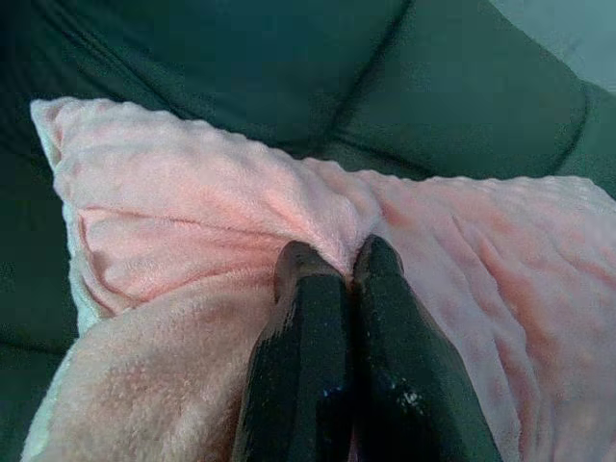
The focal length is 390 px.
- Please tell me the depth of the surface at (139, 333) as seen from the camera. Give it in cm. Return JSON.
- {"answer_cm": 7.9}
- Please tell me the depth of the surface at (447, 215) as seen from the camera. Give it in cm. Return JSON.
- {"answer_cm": 17.1}
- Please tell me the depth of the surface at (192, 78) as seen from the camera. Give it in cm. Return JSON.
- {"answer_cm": 59.8}
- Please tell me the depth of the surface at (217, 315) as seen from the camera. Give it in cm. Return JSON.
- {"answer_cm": 9.1}
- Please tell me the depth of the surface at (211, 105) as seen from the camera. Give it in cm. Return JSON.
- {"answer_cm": 61.6}
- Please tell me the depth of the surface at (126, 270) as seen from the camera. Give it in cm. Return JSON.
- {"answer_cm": 11.0}
